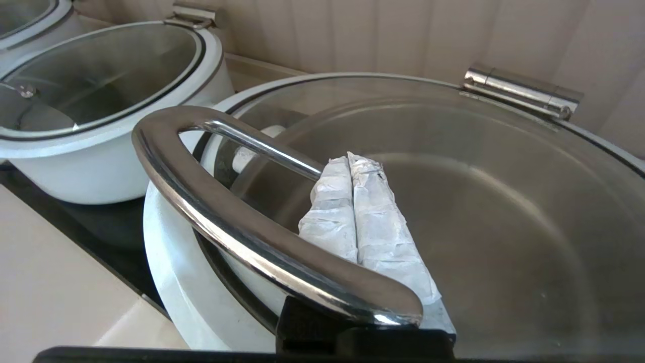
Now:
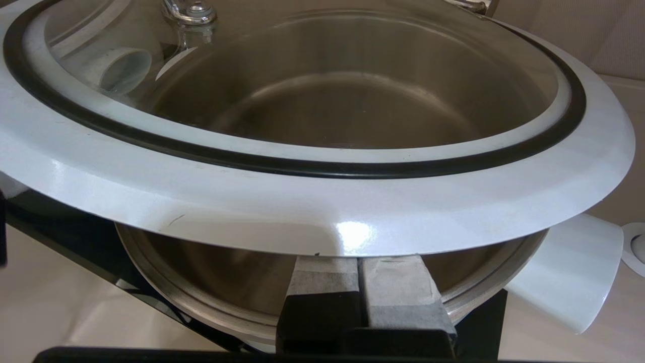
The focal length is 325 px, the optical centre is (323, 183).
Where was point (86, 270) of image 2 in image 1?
[159, 316]
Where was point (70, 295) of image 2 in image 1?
[144, 339]
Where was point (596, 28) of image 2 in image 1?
out of view
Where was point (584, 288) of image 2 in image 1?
out of view
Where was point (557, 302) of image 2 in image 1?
out of view
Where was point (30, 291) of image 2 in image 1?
[108, 330]
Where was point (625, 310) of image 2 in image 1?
out of view
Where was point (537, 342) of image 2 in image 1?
out of view
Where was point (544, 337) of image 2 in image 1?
out of view
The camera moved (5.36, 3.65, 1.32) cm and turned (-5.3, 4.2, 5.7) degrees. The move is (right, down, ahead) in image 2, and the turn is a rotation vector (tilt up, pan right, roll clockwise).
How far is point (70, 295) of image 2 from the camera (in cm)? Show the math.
Same point in image 1: (144, 339)
Lens distortion: small
With the camera's turn undone = (144, 339) rotated by (5.3, -4.2, -5.7) degrees = (135, 327)
Parallax in x = 135 - 70 = 65 px
Pixels from centre = 135 - 323 = -188 px
Depth = (focal length * move right - pixels from centre * move ahead) / parallax = (325 * 5.36 - (-188) * 1.32) / 65 = (1742 - (-248.16)) / 65 = 1990.16 / 65 = 30.6 cm
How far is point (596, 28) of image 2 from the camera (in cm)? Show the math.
Same point in image 1: out of view, so can't triangulate
Estimated depth ≈ 34.5 cm
